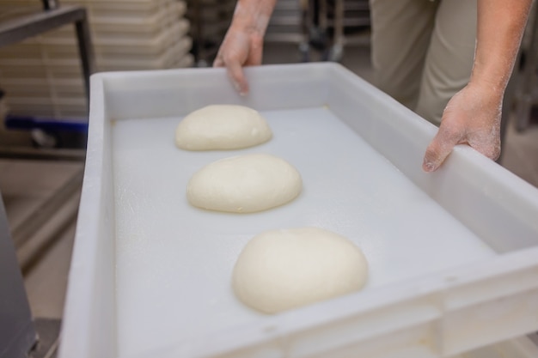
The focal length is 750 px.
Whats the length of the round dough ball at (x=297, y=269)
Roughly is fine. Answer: About 0.16 m
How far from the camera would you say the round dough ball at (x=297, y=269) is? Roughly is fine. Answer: About 0.89 m
